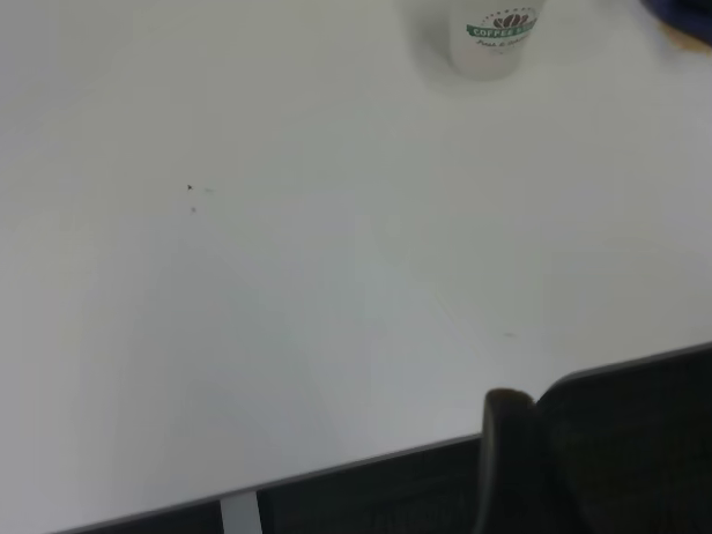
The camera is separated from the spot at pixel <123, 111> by 23.5 in.
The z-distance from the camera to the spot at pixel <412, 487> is 54.9 in.
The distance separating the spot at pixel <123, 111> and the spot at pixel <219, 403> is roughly 10.6 in.
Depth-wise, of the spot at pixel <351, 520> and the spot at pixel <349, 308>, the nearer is the spot at pixel <349, 308>.
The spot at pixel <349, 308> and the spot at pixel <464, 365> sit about 3.6 in from each other.
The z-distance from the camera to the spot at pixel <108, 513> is 17.9 in.
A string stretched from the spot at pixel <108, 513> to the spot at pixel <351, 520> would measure 38.8 in.
